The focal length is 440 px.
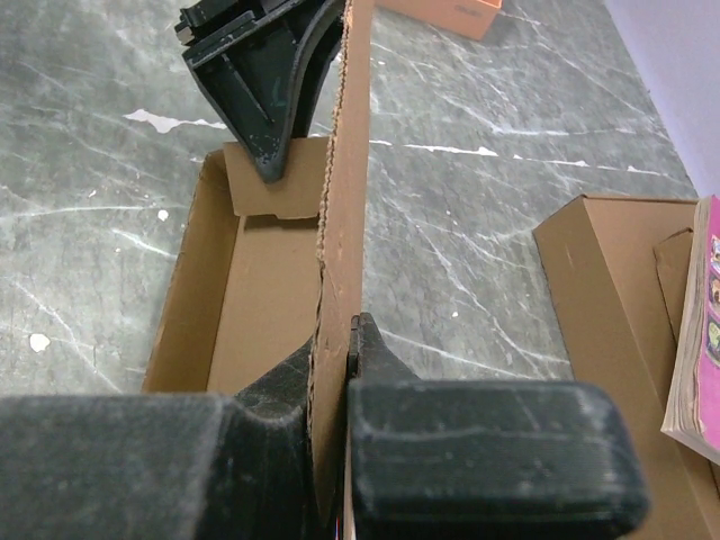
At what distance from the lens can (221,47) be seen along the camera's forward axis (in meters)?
0.240

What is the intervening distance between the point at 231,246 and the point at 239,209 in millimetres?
27

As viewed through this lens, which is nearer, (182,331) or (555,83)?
(182,331)

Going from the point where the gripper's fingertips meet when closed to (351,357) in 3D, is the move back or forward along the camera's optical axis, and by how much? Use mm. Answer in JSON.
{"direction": "back", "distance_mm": 46}

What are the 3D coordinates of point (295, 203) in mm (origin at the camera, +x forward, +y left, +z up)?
(314, 52, 45)

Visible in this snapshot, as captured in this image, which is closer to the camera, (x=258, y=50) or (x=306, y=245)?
(x=258, y=50)

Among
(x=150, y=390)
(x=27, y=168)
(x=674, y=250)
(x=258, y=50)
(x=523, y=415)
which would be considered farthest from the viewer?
(x=674, y=250)

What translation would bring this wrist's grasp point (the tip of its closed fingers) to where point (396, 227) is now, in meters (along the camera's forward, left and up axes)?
(0.213, -0.026, 0.049)

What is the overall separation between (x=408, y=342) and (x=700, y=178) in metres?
0.453

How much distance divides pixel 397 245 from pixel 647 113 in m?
0.426

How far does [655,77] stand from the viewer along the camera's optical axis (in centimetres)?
58.9

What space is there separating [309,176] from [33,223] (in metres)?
0.178

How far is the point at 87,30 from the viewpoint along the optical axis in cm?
34.8

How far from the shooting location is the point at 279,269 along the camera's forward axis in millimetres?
314

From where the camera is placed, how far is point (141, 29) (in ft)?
1.197

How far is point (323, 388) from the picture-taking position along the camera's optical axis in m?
0.080

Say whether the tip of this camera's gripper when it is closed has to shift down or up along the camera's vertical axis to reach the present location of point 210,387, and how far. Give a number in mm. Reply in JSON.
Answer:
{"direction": "down", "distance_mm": 56}

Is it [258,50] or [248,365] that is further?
[248,365]

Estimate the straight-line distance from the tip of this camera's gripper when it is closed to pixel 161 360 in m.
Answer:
0.135

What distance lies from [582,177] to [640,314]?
0.193 m

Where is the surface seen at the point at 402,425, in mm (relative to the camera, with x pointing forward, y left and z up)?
(32, -2, -11)

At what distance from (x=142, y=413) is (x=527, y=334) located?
360 millimetres

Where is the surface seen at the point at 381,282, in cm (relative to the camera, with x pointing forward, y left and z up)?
(33.7, -1.0, -1.2)

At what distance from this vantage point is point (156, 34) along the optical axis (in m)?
0.368

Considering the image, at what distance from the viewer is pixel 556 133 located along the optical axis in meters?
0.480

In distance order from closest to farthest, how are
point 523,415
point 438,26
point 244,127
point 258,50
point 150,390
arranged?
point 523,415
point 150,390
point 258,50
point 244,127
point 438,26

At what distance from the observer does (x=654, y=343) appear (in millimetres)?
313
